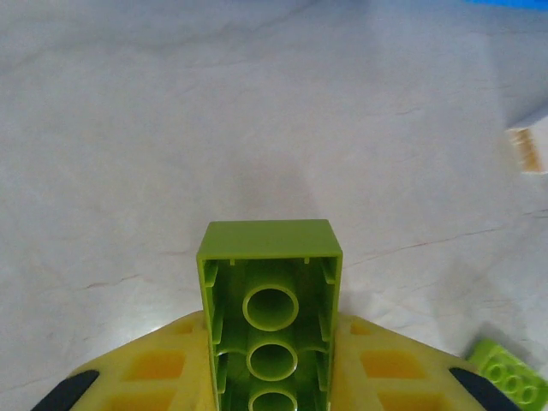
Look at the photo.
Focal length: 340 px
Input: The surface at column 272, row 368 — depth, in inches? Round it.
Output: 4
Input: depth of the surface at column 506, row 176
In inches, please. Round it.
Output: 8
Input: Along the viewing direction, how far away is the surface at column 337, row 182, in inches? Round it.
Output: 8
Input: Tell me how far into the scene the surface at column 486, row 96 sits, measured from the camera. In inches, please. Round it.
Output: 8
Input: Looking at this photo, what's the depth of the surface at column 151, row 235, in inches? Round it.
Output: 7
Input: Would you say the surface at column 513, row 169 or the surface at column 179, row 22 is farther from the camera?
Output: surface at column 513, row 169
